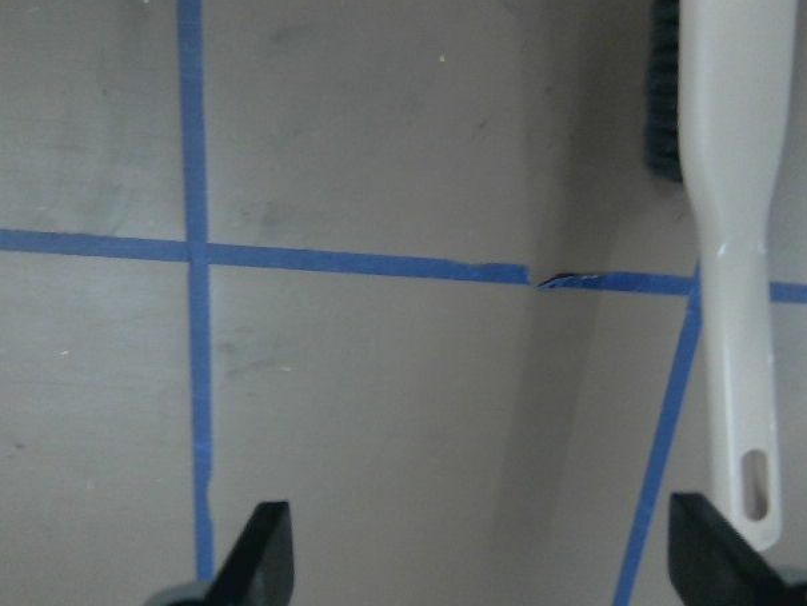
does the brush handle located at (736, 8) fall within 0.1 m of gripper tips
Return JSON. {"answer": false}
